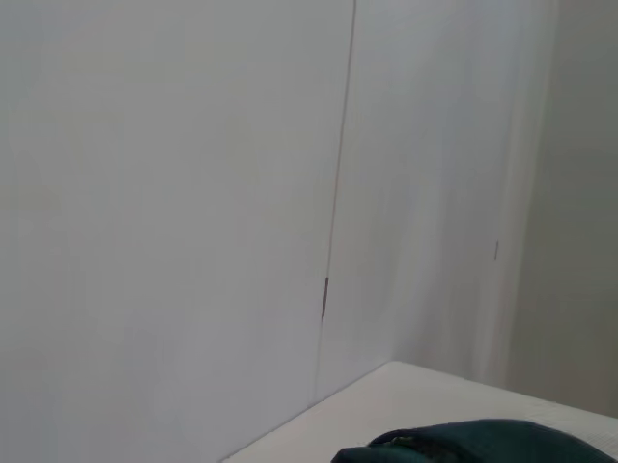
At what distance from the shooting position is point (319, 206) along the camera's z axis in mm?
584

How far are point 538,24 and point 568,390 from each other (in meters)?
0.927

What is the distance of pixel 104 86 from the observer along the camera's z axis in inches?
13.60

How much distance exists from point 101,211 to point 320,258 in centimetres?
28.4

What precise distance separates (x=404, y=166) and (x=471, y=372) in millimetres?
683

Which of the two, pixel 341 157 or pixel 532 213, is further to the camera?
pixel 532 213

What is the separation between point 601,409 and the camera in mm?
1526

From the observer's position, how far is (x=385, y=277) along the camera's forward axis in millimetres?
761

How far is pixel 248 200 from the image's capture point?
18.98 inches

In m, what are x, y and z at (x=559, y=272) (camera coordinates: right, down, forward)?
(0.674, 0.100, 1.557)

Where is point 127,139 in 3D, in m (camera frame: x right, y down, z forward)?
(-0.108, -0.059, 0.367)

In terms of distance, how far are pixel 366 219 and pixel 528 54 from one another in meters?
0.790

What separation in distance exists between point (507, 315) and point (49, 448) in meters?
1.335

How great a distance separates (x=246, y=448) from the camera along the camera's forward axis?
53.9 centimetres

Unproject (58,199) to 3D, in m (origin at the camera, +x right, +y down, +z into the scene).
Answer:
(-0.136, -0.020, 0.332)

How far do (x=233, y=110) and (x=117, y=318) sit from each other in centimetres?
17.6

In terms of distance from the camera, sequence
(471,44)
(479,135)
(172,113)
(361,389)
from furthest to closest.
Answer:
(479,135) > (471,44) > (361,389) > (172,113)

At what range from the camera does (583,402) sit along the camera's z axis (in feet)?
5.054

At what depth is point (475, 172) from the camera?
103.7cm

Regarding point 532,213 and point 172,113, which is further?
point 532,213

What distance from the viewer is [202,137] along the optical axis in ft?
1.389

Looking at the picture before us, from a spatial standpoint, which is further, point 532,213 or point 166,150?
point 532,213

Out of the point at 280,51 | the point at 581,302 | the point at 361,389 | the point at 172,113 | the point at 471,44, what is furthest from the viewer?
the point at 581,302
